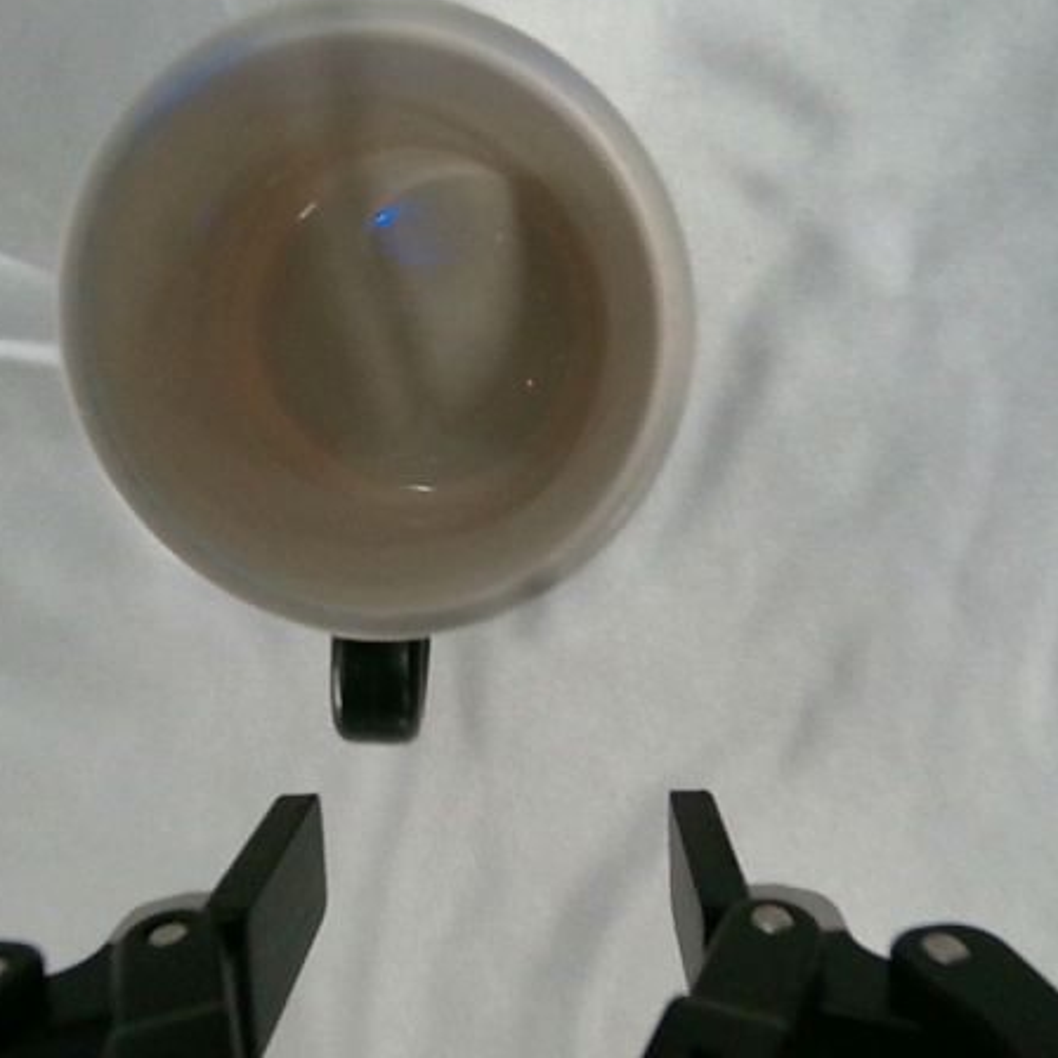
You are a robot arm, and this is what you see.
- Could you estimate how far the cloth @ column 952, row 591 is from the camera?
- It's 240 mm away.
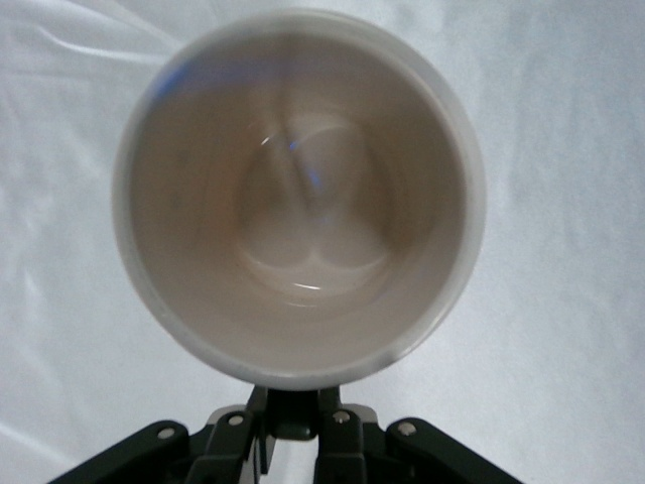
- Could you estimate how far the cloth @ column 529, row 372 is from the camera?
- It's 277 mm away.
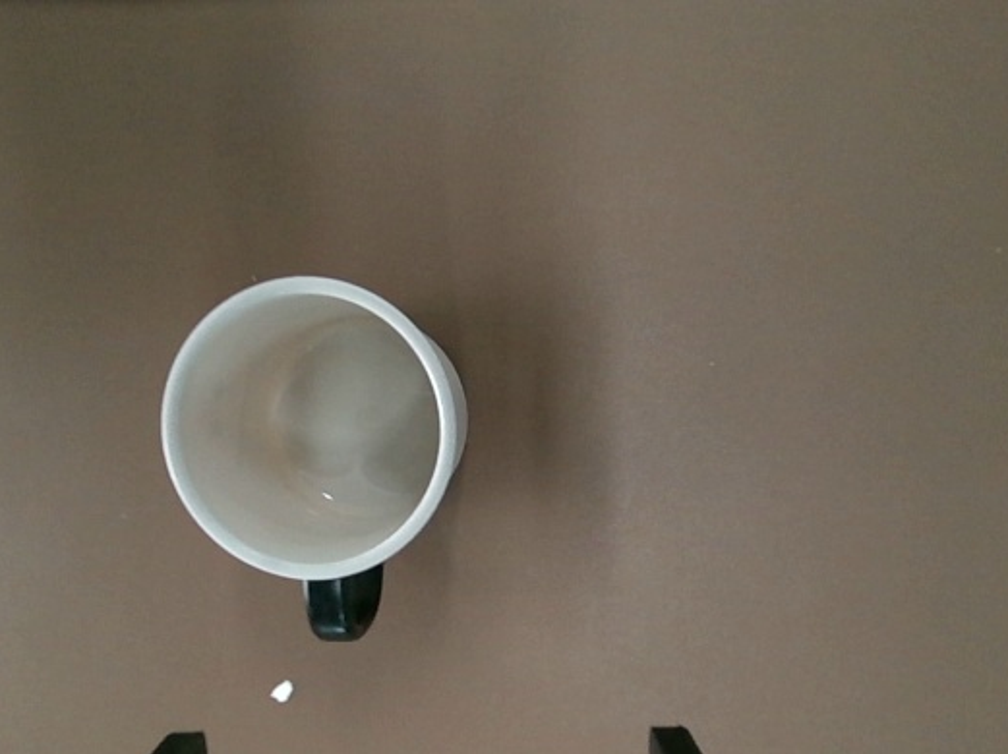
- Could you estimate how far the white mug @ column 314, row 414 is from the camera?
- It's 319 mm away.
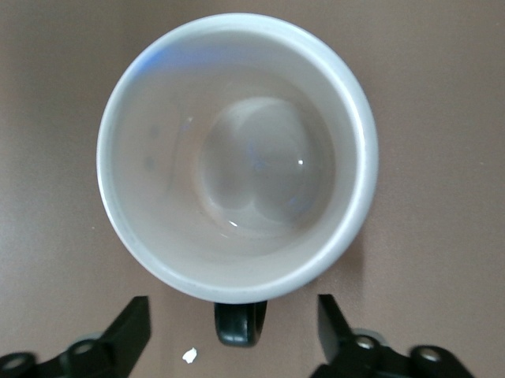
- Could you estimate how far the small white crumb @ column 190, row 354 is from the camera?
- It's 195 mm away.
